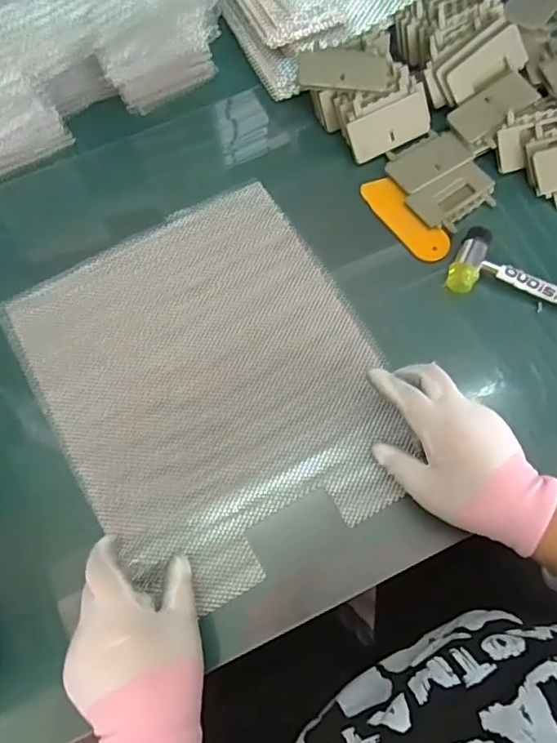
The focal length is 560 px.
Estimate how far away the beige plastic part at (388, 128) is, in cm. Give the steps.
Opposite edges: (350, 148), (427, 104)
Real size ≈ 9.0 cm
Size in pixels = sqrt((427 - 350)^2 + (148 - 104)^2) = 89 px
Distance from the camera = focal length * real size / size in pixels = 560 * 9.0 / 89 = 56.6 cm
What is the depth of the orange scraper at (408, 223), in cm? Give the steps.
Opposite edges: (367, 182), (444, 258)
Real size ≈ 10.7 cm
Size in pixels = sqrt((444 - 367)^2 + (258 - 182)^2) = 108 px
Distance from the camera = focal length * real size / size in pixels = 560 * 10.7 / 108 = 55.5 cm
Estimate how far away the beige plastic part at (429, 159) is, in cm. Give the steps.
Opposite edges: (393, 181), (462, 142)
Real size ≈ 7.9 cm
Size in pixels = sqrt((462 - 393)^2 + (181 - 142)^2) = 79 px
Distance from the camera = focal length * real size / size in pixels = 560 * 7.9 / 79 = 56.0 cm
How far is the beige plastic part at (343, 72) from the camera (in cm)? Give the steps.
Opposite edges: (297, 67), (389, 71)
Real size ≈ 9.2 cm
Size in pixels = sqrt((389 - 297)^2 + (71 - 67)^2) = 92 px
Distance from the camera = focal length * real size / size in pixels = 560 * 9.2 / 92 = 56.0 cm
